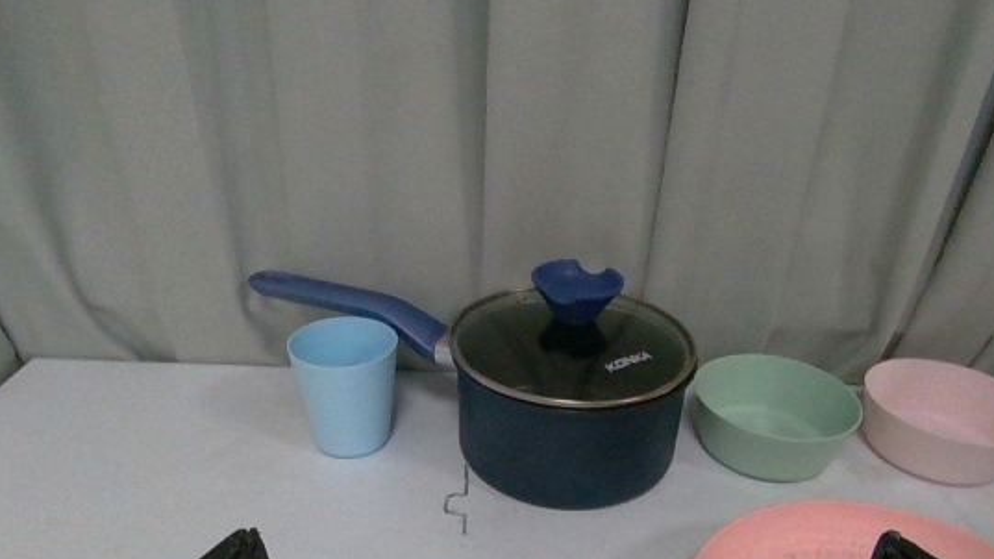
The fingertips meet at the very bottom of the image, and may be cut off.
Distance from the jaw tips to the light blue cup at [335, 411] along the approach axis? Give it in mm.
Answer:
354
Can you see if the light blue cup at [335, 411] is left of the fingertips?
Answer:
Yes
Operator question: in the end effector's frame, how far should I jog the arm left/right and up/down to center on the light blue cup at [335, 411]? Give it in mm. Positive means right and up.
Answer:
-112, -204
